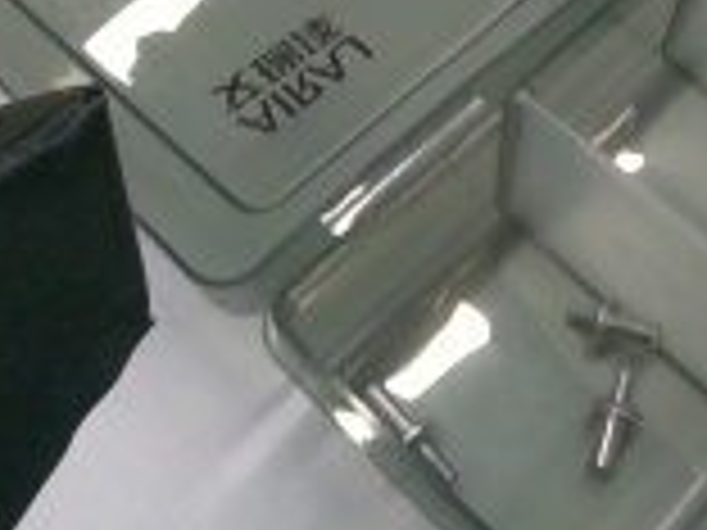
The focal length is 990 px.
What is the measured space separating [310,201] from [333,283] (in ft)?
0.067

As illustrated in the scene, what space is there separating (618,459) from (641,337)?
2.1 cm

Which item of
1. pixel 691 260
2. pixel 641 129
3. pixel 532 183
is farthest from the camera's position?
pixel 641 129

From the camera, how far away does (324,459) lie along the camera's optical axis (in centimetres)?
17.0

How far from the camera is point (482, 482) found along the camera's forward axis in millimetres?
165

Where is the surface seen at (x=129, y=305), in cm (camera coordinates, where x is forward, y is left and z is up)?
(9.4, 1.9, -0.4)

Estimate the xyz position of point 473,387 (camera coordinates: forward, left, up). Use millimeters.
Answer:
(171, -21, -21)

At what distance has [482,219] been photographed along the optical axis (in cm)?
18.2

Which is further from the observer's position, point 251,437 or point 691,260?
point 251,437

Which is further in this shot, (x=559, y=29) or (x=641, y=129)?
(x=641, y=129)

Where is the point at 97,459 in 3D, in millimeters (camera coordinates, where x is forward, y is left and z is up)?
(173, 40, -31)

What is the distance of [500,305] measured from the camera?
17.6 cm

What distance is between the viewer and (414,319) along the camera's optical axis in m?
0.176

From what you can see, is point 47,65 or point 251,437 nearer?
point 251,437

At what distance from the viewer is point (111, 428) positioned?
17.5 cm

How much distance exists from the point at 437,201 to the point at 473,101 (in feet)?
0.129

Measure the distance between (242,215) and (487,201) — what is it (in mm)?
46

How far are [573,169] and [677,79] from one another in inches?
2.21

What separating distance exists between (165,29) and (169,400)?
0.070 meters

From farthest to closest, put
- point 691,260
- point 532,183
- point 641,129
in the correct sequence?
point 641,129 > point 532,183 > point 691,260

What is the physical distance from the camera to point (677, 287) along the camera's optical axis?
0.148m

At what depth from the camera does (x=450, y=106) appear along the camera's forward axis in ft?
0.484

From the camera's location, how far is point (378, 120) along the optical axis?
0.174 meters
